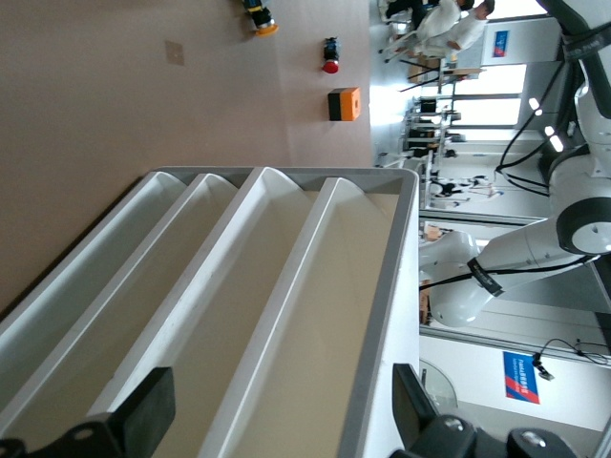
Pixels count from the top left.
**Please compute the straight-line distance between the surface at (156, 350) and the surface at (25, 159). Reply in plain English.**
~20 cm

**What's the distance from my viewpoint to the surface at (156, 350)? Reply in plain English.**
Its depth is about 22 cm.

**Report the point-to-point distance between the surface at (82, 426) and the surface at (347, 146). Reply in plain English.**
Approximately 109 cm.

**Compared with the surface at (35, 337), is the surface at (82, 426) closer to the camera?**
Yes

**How far away from the viewer does the surface at (347, 146) sit? Reply in plain English.**
Its depth is about 113 cm.

**Roughly how far is the surface at (263, 386) from the surface at (35, 337) in the actual scene? Reply in plain English.**
That's roughly 20 cm.

**Give me the depth of the surface at (263, 386). Reply in plain English.**
About 21 cm from the camera.

**Give me the depth of the surface at (226, 199). Reply in plain English.**
That's 37 cm.

